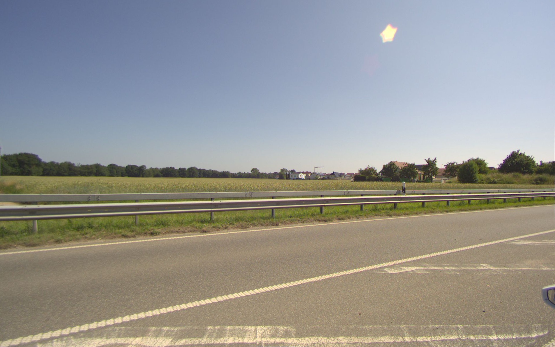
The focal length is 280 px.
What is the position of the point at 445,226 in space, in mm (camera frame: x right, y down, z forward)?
(4899, 1442, 8407)

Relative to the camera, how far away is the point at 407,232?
24.5 feet

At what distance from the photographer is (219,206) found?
8.05m

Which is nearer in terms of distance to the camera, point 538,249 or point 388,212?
point 538,249

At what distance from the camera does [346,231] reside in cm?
735

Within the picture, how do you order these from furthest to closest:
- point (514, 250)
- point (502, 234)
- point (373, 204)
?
point (373, 204), point (502, 234), point (514, 250)

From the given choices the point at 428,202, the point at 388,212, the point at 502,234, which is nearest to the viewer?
the point at 502,234

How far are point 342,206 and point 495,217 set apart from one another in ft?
18.1

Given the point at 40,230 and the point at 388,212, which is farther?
the point at 388,212

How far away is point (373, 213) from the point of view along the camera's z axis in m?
10.5

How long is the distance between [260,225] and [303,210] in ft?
8.99

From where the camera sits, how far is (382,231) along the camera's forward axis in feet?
24.3

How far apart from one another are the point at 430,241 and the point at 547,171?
96.5m

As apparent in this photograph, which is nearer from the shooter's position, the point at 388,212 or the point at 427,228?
the point at 427,228

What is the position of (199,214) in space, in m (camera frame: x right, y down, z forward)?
(-2.72, 1.26, 9.68)

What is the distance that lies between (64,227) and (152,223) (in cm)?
181

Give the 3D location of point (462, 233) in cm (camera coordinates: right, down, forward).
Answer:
(485, 147, 754)

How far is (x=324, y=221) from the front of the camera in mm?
8778

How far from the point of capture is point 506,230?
795 centimetres

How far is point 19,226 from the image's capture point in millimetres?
6819

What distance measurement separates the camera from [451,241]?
659cm

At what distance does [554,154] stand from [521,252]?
306 feet

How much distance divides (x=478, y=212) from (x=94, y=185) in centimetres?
1813
